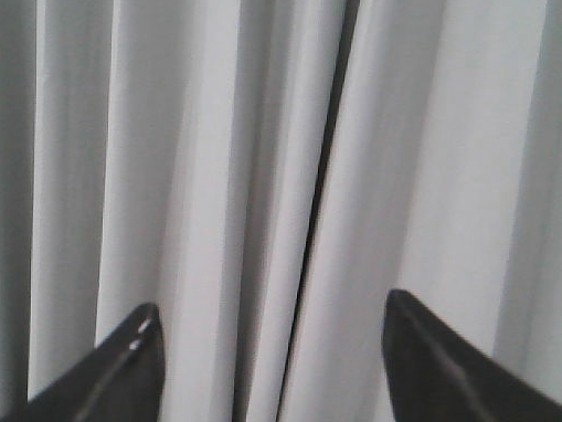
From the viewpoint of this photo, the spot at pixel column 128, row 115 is 62.8 cm away.
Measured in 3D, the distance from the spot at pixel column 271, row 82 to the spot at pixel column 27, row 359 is 49.8 cm.
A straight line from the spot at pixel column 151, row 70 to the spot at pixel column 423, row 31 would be 31.5 cm long.
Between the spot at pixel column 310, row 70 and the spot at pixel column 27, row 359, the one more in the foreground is the spot at pixel column 310, row 70.
